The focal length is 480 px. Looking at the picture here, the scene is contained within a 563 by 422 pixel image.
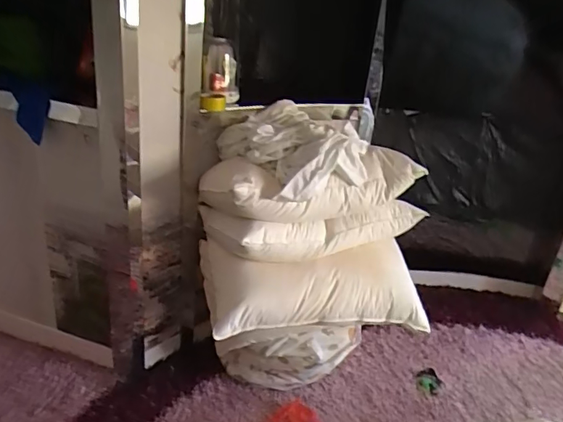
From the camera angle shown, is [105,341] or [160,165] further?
[105,341]

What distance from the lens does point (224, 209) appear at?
5.467ft

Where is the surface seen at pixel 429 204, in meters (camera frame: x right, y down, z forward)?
(0.758, -0.031, 2.453)

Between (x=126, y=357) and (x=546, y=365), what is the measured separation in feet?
6.05

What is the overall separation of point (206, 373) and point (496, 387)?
3.957ft

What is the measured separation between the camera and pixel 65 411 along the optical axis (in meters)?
1.74

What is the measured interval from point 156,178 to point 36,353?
3.153ft

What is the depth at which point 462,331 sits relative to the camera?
2319 millimetres

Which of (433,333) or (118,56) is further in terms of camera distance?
(433,333)

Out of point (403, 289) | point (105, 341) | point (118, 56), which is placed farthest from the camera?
point (105, 341)

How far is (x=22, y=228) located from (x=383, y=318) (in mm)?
1375

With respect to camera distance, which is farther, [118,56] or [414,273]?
[414,273]

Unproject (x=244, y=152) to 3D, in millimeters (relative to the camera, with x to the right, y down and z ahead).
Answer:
(-129, -205, 1685)

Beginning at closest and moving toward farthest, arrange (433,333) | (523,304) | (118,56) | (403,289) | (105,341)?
1. (118,56)
2. (403,289)
3. (105,341)
4. (433,333)
5. (523,304)

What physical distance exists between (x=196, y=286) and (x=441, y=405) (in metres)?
1.07

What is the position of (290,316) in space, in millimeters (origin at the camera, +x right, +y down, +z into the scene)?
(31, 353, 1613)

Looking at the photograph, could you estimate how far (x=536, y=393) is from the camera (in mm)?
2013

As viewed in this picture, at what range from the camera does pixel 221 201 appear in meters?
1.62

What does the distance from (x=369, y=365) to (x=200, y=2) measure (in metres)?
1.57

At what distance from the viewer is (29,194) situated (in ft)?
5.69

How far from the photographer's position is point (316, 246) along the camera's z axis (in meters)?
1.71

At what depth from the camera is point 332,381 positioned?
193.6cm

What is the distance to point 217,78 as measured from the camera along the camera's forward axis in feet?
5.79
